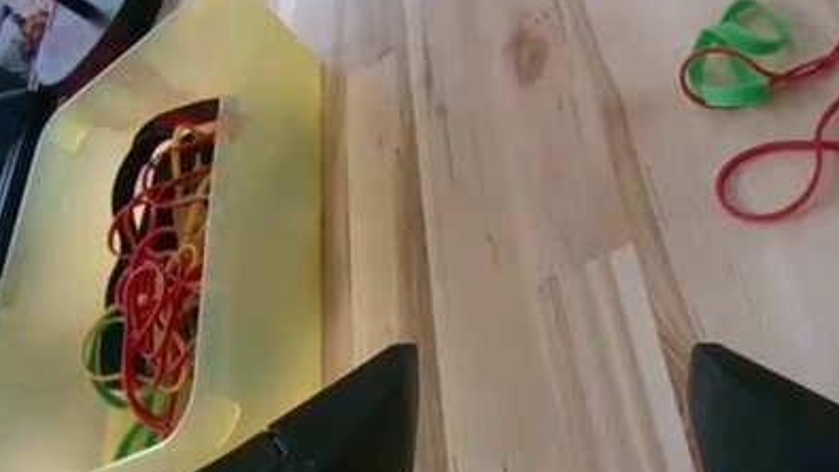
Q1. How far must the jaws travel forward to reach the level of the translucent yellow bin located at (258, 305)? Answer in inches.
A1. 6 inches

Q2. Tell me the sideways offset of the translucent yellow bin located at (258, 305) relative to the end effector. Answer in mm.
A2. Left: 110 millimeters

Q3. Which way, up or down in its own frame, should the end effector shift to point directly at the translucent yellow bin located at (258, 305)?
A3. Down

